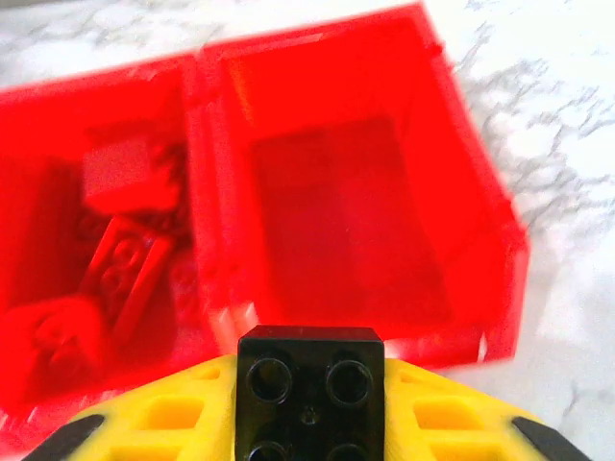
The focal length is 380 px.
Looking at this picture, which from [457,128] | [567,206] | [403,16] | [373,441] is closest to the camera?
[373,441]

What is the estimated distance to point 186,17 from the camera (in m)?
0.318

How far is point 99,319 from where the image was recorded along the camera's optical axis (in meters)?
0.193

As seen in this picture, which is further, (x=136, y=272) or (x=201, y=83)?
(x=136, y=272)

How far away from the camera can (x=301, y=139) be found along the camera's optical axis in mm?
259

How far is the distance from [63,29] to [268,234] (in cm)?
27.5

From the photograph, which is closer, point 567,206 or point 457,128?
point 457,128

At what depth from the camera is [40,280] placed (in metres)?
0.202

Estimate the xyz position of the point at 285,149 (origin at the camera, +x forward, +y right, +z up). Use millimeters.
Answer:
(257, -15, 57)

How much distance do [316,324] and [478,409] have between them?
0.500 feet

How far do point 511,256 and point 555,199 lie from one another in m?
0.116

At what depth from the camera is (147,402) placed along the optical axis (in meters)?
0.068

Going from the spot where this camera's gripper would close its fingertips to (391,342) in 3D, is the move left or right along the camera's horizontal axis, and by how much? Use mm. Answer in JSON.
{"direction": "right", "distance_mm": 37}

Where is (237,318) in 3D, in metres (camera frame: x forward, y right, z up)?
(0.148, -0.027, -0.033)

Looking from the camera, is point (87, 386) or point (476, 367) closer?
point (87, 386)

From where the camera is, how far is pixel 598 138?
24.5 centimetres

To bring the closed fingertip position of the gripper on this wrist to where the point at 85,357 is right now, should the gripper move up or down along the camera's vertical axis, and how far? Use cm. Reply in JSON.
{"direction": "down", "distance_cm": 2.5}

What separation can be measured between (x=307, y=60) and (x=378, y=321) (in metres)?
0.149

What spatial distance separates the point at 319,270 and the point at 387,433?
16.5cm

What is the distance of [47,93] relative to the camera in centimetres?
19.5

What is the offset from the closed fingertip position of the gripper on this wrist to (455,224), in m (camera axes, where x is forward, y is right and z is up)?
(0.091, 0.072, 0.041)

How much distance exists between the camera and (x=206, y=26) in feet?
1.024

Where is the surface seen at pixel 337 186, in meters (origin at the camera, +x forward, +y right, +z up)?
(0.245, 0.020, 0.030)

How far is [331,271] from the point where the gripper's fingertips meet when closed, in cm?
13.4

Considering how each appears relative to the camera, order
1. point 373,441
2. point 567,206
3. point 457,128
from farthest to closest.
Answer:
point 567,206 > point 457,128 > point 373,441

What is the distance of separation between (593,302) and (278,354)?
8.48 inches

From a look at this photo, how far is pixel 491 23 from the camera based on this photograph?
0.287 meters
